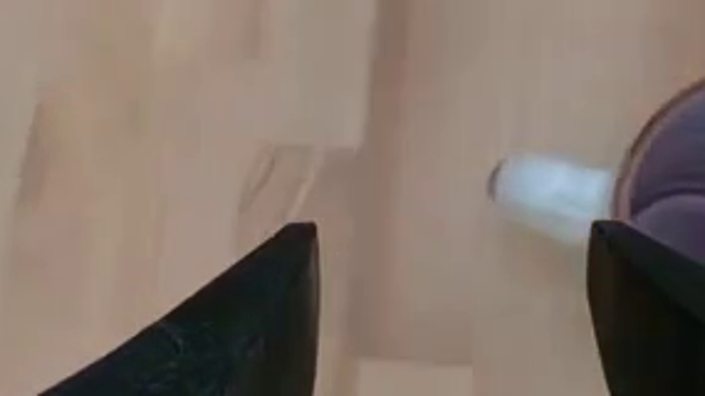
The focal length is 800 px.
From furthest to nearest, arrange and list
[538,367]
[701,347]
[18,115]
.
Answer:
[18,115], [538,367], [701,347]

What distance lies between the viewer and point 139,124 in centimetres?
32.9

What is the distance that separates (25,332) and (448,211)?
170mm

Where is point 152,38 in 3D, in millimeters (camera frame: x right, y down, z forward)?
(-83, -67, 335)

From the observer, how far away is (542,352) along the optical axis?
0.961 feet

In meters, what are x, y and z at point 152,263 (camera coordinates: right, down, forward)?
(-0.077, 0.025, 0.319)

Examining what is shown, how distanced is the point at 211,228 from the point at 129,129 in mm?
55

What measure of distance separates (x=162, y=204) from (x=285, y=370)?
246 millimetres

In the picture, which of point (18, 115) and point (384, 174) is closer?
point (384, 174)

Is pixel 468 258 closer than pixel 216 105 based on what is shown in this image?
Yes

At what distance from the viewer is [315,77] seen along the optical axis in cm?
32.2

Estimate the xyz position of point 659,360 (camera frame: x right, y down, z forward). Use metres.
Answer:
(0.033, 0.017, 0.085)

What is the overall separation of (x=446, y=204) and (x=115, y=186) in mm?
132

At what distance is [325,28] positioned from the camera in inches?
12.80

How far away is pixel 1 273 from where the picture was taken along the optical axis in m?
0.327

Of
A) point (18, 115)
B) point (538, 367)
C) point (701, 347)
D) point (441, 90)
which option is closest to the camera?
point (701, 347)

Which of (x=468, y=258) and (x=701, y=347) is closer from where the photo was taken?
(x=701, y=347)

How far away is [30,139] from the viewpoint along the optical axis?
1.100 feet

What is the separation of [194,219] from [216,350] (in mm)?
253

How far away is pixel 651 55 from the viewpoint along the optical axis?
0.304 m

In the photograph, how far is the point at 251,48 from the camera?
328 mm

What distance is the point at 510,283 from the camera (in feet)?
0.979

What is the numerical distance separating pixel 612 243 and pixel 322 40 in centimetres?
24.1
